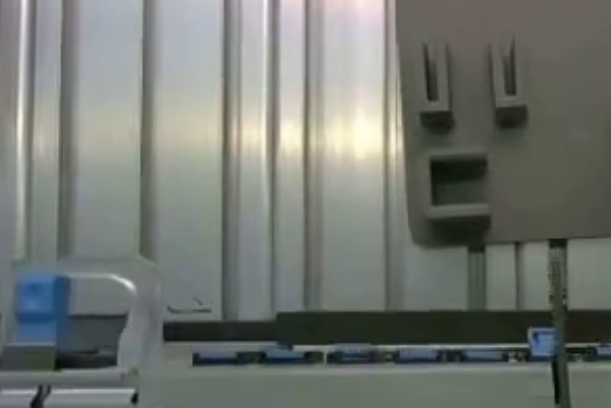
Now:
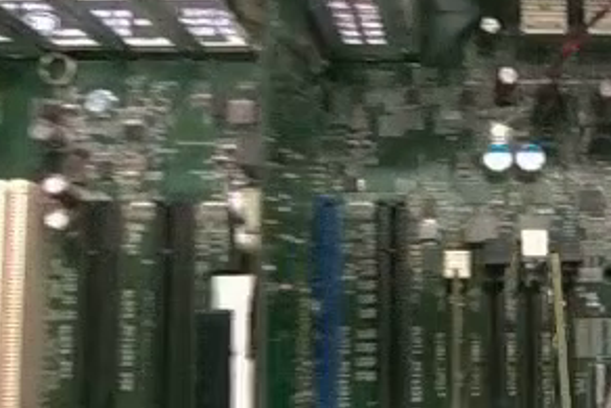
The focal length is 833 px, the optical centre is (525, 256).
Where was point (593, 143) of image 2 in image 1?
out of view
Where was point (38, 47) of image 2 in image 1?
hidden
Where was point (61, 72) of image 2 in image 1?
hidden
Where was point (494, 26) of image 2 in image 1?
out of view
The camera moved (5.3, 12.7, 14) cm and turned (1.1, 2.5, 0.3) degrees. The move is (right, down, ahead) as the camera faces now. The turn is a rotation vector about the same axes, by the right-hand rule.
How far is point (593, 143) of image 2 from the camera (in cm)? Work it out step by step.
In image 1: out of view, so can't triangulate
Estimated depth ≈ 24.6 cm
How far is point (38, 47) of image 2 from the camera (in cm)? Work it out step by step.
In image 1: hidden, so can't triangulate
Estimated depth ≈ 22.9 cm
